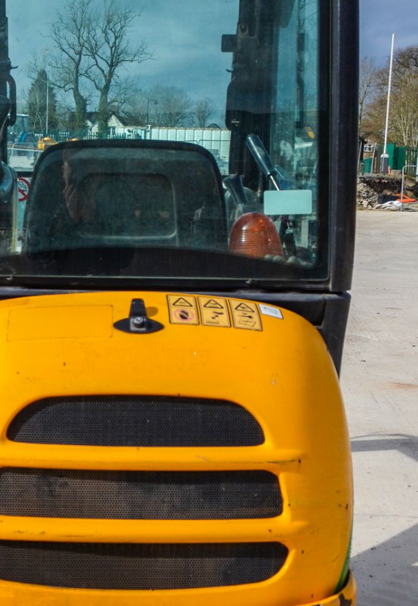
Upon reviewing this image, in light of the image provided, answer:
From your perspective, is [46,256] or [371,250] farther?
[371,250]

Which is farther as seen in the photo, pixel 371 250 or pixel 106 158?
pixel 371 250

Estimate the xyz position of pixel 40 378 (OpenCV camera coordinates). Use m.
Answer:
(-0.41, 0.19, 2.72)

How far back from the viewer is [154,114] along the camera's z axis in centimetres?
345

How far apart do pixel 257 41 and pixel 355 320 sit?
9.80 metres

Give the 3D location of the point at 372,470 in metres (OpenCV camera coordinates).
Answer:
(1.00, 1.04, 6.98)

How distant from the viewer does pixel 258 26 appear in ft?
11.5

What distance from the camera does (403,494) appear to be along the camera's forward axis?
6.51 metres

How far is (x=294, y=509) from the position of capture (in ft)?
9.15

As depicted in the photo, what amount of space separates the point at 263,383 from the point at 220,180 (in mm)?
894

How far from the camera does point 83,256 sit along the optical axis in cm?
332

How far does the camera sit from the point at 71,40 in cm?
342

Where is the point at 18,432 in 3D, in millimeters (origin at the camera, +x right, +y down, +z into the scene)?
(-469, 318, 2715)

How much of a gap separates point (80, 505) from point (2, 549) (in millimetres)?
227

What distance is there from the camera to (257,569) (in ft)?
9.26

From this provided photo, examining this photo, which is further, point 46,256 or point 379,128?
point 379,128

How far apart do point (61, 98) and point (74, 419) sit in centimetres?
115

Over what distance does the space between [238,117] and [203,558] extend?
1.40 metres

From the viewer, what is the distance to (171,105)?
3461 millimetres

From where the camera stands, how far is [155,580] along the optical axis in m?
2.78

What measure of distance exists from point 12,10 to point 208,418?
4.79ft

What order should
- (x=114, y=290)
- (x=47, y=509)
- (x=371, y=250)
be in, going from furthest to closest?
(x=371, y=250) → (x=114, y=290) → (x=47, y=509)

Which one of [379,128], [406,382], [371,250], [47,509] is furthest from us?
[379,128]
